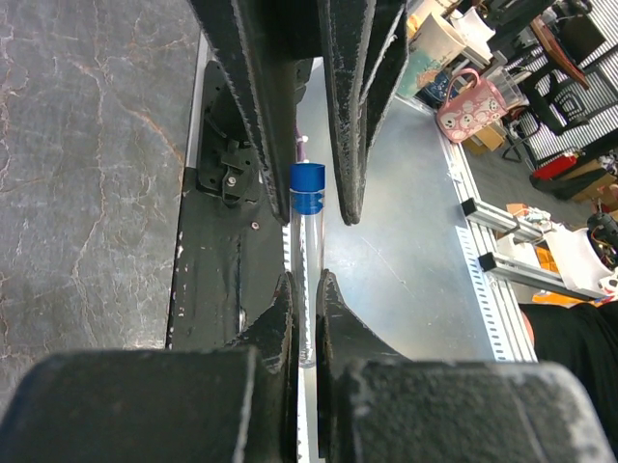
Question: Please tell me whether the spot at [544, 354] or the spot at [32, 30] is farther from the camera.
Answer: The spot at [544, 354].

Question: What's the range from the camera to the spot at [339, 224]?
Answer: Around 487 mm.

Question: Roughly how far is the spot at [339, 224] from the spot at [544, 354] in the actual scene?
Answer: Around 541 mm.

